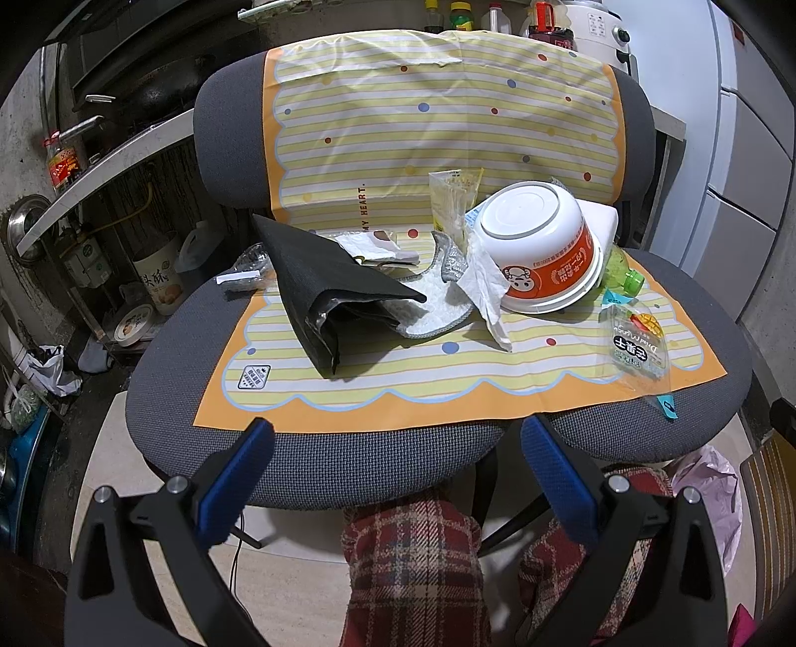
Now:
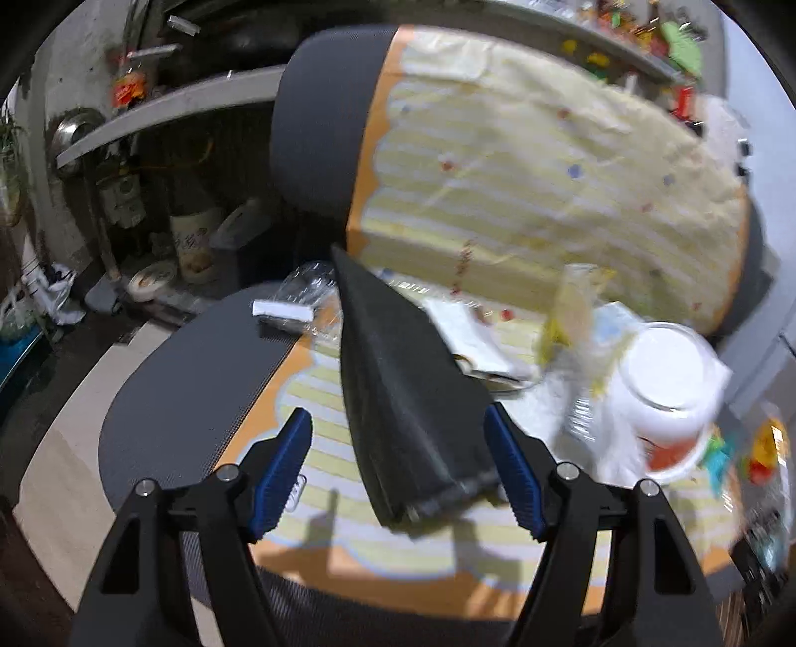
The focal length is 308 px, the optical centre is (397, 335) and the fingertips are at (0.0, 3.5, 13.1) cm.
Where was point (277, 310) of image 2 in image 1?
[234, 276]
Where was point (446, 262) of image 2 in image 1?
[351, 209]
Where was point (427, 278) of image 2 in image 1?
[343, 227]
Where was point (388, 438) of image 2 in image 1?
[291, 290]
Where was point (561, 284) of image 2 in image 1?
[431, 189]
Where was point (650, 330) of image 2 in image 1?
[506, 192]
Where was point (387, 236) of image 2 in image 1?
[302, 205]
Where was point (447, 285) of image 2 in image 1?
[358, 226]
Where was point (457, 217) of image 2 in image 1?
[347, 173]
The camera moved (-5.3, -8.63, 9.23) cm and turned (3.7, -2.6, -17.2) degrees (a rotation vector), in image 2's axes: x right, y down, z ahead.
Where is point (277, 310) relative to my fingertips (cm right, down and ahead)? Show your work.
Match in image 1: (234, 276)
Lens distortion: too large to triangulate
Depth ≈ 27.9 cm
Right of the camera ≈ -11.5 cm
Down from the camera ≈ -2.5 cm
From the fingertips = (right, down, depth) − fingertips = (-11.5, -2.5, 27.9) − (0.0, 3.5, 13.1) = (-11.5, -6.0, 14.8) cm
Would the fingertips close on that exact spot? no
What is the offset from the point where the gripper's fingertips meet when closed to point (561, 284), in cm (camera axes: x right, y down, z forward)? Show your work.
Match in image 1: (431, 189)
Lens distortion: too large to triangulate
Depth ≈ 26.5 cm
Right of the camera ≈ 15.9 cm
Down from the camera ≈ -4.9 cm
From the fingertips = (right, down, depth) − fingertips = (15.9, -4.9, 26.5) − (0.0, 3.5, 13.1) = (15.9, -8.4, 13.4) cm
Would the fingertips close on that exact spot? no
